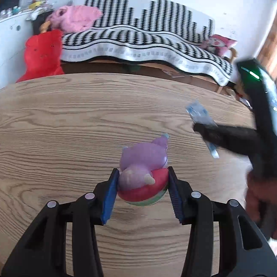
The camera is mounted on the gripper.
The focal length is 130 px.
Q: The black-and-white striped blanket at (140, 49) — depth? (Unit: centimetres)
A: 73.0
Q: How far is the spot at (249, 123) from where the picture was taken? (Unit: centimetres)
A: 35.7
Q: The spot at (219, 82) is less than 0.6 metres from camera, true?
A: No.
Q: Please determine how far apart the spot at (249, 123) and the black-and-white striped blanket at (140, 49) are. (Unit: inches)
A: 30.3
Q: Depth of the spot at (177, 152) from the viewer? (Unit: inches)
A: 9.1
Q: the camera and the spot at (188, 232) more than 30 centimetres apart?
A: No.
